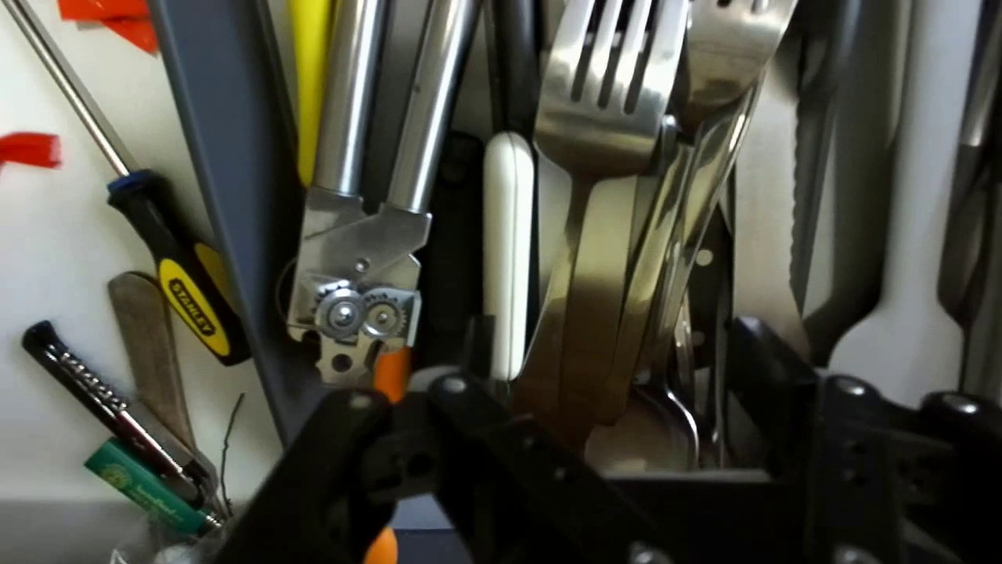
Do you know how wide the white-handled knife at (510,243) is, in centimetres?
about 2.0 cm
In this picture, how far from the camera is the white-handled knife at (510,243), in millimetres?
about 232 mm
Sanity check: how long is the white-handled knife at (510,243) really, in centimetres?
about 10.9 cm
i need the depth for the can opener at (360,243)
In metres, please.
about 0.228 m
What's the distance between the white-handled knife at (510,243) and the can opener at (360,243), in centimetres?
about 5.9 cm
